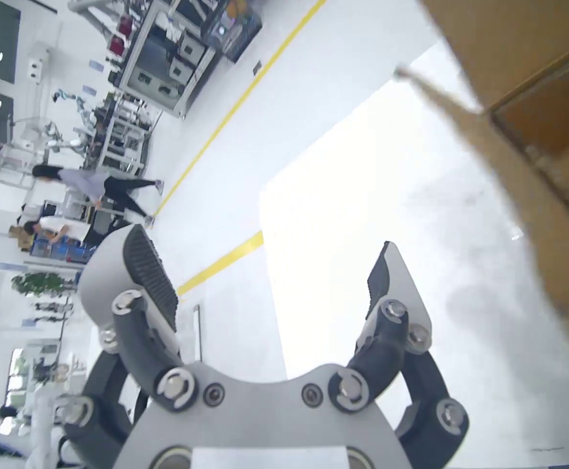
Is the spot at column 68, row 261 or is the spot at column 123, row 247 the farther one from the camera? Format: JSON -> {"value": "spot at column 68, row 261"}
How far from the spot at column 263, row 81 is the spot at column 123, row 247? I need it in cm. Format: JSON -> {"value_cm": 220}
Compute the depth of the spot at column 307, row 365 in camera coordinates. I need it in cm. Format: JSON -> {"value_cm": 44}
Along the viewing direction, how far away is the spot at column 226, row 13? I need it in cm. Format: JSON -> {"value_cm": 198}
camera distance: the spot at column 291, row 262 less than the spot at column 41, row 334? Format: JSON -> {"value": true}
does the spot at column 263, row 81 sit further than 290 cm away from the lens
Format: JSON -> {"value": false}
